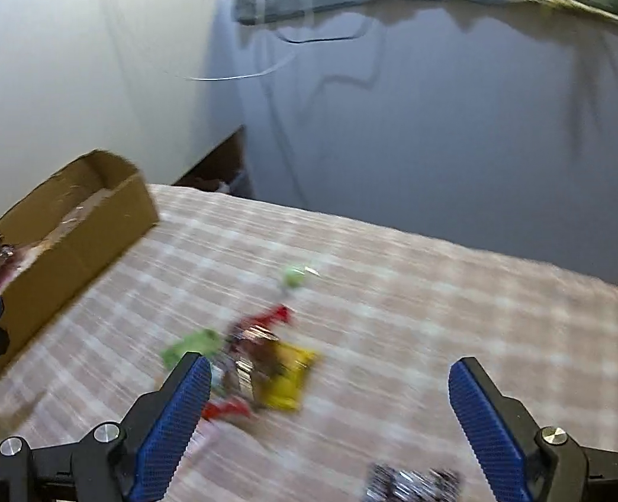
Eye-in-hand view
which farther pixel (370, 311) or pixel (241, 253): pixel (241, 253)
camera-to-pixel (445, 281) distance: 26.2cm
farther of pixel (41, 140) and pixel (148, 460): pixel (41, 140)
Euclidean pixel (148, 460)–pixel (241, 253): 25.6cm
pixel (285, 296) depth estimate: 27.4cm
pixel (370, 311)–pixel (445, 281) distance: 6.3cm
estimated depth of pixel (590, 159): 49.8cm
